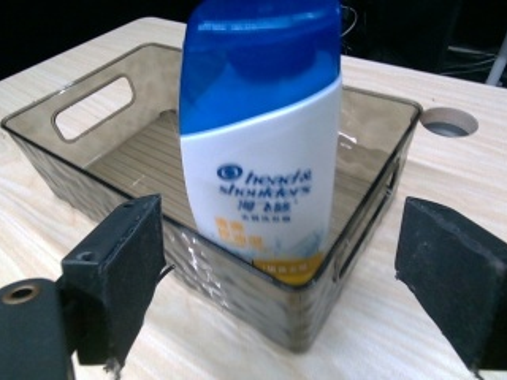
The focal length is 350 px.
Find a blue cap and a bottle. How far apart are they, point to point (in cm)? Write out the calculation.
Blue cap: pixel (262, 43), depth ≈ 9.4 cm
Bottle: pixel (260, 83), depth ≈ 9.9 cm
Gap in the image plane ≈ 1.0 cm
Depth gap = 9.9 − 9.4 = 0.5 cm
Total distance = √(gap in the image plane² + depth gap²) = √(1.0² + 0.5²) = 1.1 cm
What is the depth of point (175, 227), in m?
0.17
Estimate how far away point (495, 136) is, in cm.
29.5
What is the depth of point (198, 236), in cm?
16.0
